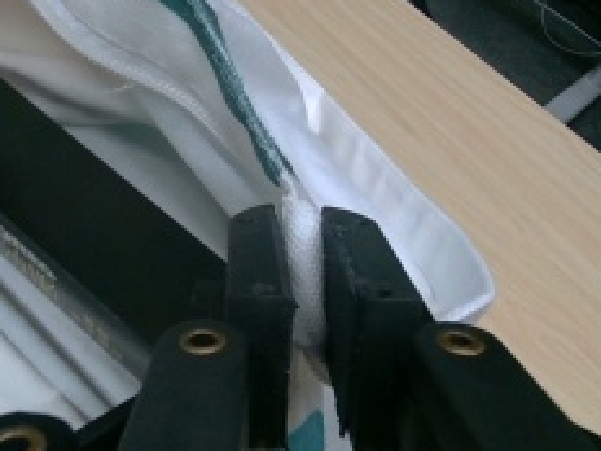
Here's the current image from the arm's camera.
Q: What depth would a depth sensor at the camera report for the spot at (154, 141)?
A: Roughly 29.5 cm.
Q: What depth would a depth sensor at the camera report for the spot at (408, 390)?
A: Roughly 7.7 cm.
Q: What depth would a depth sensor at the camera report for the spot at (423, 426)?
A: Roughly 7.2 cm.
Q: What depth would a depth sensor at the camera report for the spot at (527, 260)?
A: Roughly 35.4 cm.
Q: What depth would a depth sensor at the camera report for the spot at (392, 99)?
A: Roughly 39.6 cm.
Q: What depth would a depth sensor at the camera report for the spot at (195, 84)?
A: Roughly 14.5 cm.
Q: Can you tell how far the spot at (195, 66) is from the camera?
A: Roughly 14.3 cm.
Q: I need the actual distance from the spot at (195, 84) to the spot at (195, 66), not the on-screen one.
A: Roughly 0.5 cm.
